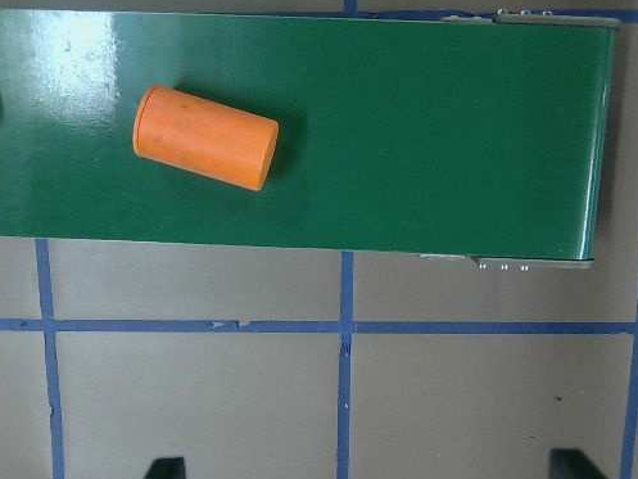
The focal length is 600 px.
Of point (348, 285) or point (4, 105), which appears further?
point (348, 285)

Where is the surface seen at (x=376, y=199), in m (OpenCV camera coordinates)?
(0.038, -0.026, 0.397)

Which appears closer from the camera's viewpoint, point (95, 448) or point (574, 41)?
point (574, 41)

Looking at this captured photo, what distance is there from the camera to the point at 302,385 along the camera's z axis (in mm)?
494

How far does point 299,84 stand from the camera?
0.390 meters

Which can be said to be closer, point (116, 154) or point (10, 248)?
point (116, 154)

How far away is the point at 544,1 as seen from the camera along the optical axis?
44.2cm

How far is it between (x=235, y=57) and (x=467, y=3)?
0.595 ft

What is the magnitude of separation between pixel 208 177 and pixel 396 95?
13.5cm

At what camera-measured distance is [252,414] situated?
0.499 metres

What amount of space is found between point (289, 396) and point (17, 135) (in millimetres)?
284

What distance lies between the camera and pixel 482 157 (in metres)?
0.393

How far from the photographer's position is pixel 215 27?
1.271 feet

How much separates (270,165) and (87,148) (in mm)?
123

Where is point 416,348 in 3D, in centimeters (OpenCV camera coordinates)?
(8.0, 8.9, 48.7)

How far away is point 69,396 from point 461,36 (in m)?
0.415

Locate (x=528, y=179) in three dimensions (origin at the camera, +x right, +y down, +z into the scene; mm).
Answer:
(138, -40, 394)

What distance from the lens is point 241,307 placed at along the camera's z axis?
19.07 inches

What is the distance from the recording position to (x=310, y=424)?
0.499 meters

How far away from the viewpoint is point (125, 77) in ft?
1.295

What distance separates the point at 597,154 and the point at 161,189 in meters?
0.289
